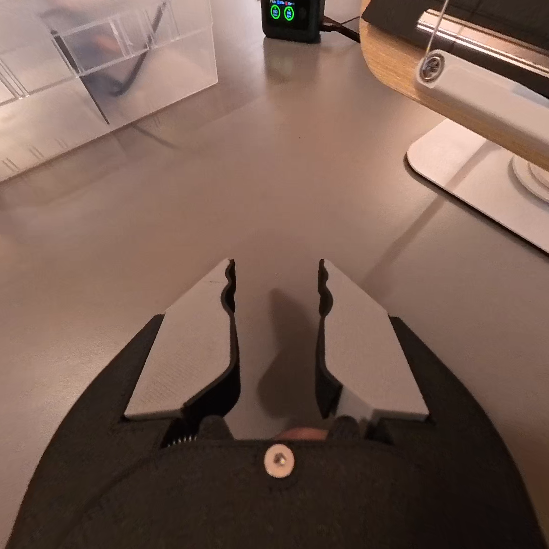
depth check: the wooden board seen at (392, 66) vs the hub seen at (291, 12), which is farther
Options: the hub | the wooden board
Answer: the hub
